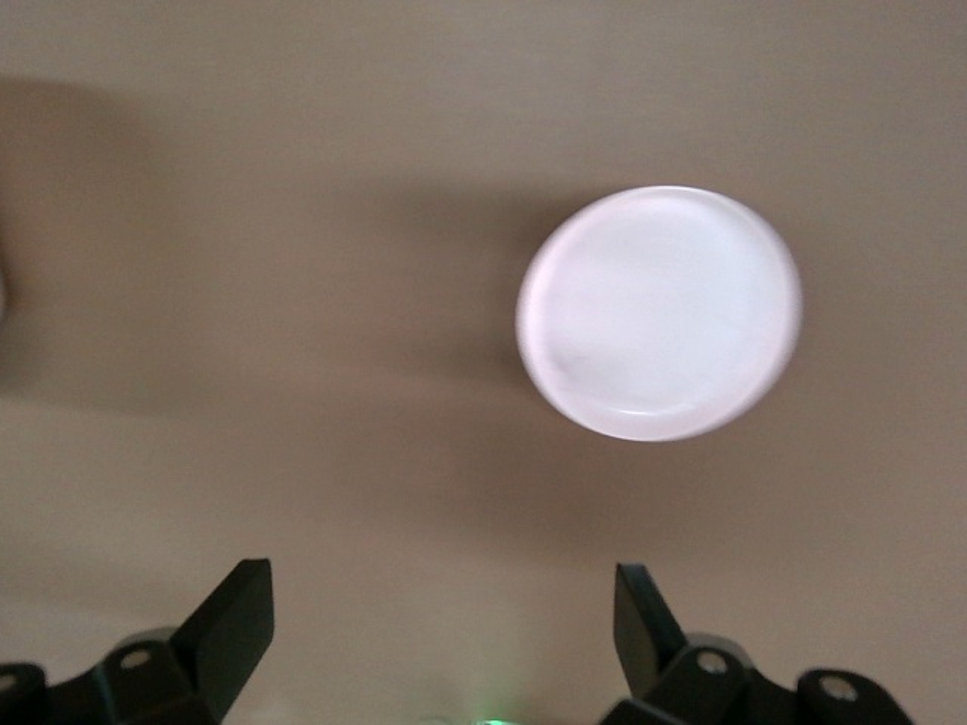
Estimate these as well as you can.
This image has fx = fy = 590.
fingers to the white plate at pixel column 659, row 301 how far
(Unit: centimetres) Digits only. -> 30.3
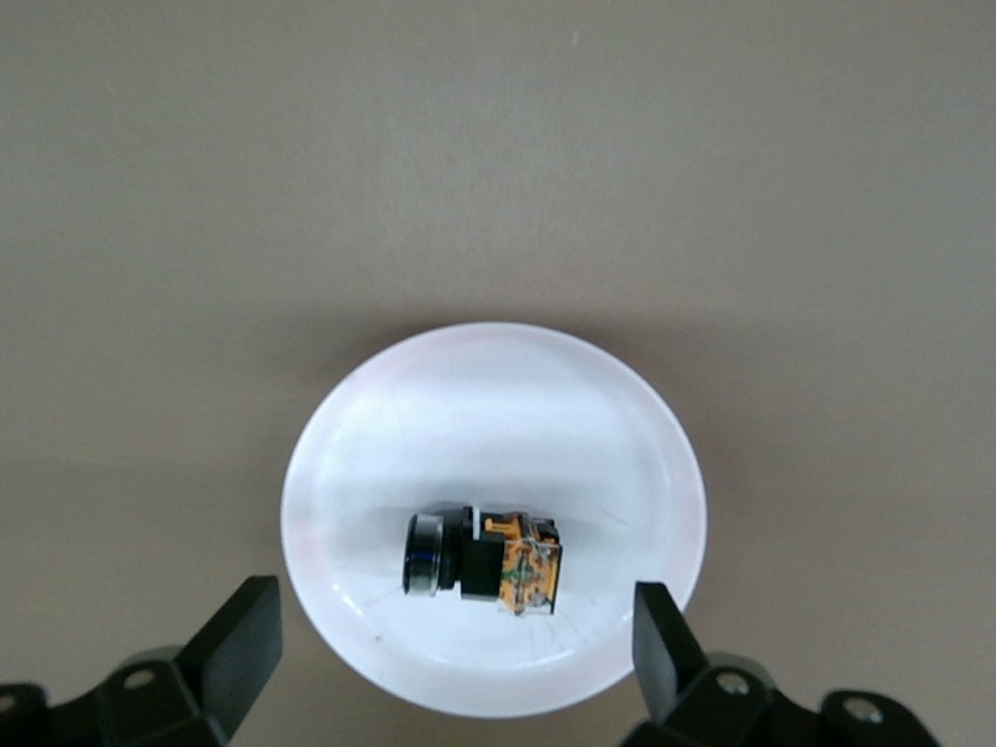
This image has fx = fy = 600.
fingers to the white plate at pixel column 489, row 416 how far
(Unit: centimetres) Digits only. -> 11.4
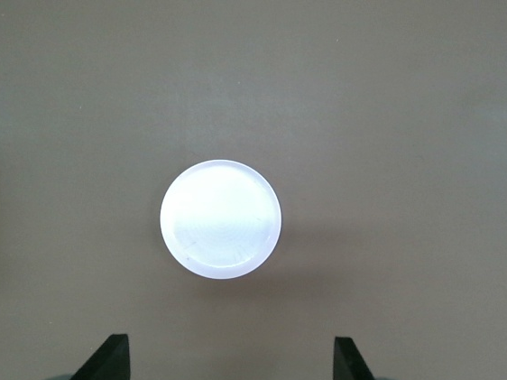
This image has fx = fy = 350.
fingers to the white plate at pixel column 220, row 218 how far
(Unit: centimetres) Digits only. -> 39.5
